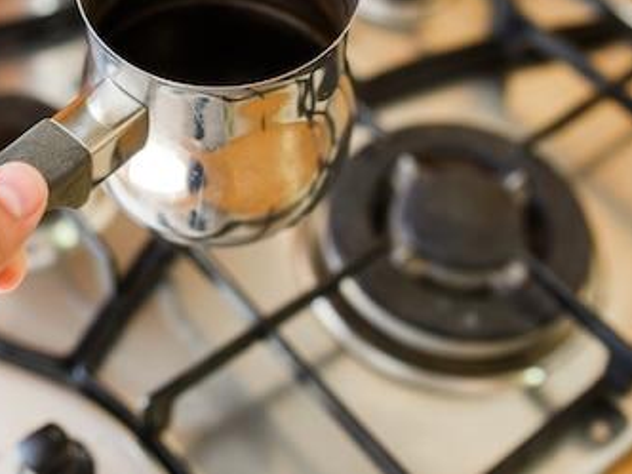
Q: I'm wondering whether the black burner cap at pixel x=455, y=242 is less wide than 2.9 inches.
A: No.
Q: how far away is the saucepan at pixel x=204, y=61 from the camera in this shot
I need it in inches.
A: Approximately 23 inches.
Q: From where this photo was taken, how far away is the black burner cap at pixel x=455, y=242 in inches?
A: Approximately 24 inches.
